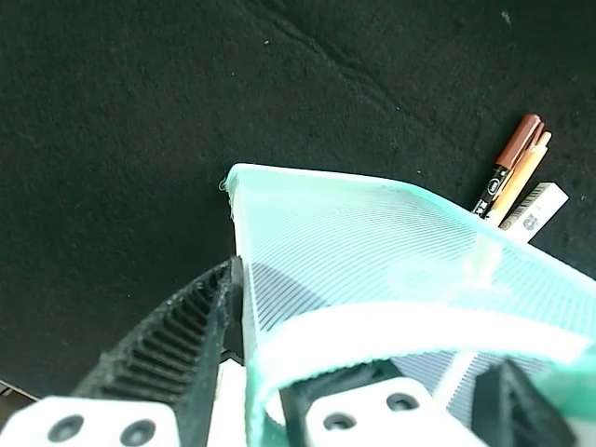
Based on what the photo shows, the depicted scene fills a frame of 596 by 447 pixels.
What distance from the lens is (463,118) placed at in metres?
0.28

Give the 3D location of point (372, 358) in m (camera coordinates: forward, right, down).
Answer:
(0.094, 0.017, 0.031)

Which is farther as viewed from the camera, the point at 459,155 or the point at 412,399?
the point at 459,155

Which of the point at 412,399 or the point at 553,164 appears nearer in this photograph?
the point at 412,399

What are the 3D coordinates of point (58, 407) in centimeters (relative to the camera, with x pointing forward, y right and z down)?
(7.5, -4.2, 3.3)

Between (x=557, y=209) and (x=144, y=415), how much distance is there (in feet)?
0.92

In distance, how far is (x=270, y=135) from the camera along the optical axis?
272mm

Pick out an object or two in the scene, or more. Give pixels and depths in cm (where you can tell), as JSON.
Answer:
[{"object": "mint pouch", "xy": [372, 252]}, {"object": "small block", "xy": [538, 208], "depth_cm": 27.0}]

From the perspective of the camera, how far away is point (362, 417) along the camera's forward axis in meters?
0.07

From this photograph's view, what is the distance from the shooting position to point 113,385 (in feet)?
0.28

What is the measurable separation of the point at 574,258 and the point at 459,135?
0.11 m

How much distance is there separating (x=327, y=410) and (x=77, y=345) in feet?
0.87

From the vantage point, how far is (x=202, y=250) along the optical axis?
0.922 ft

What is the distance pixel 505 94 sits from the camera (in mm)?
280

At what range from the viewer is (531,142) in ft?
0.89

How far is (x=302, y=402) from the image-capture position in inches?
3.27

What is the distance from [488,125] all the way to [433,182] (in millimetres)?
52

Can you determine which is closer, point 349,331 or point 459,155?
point 349,331
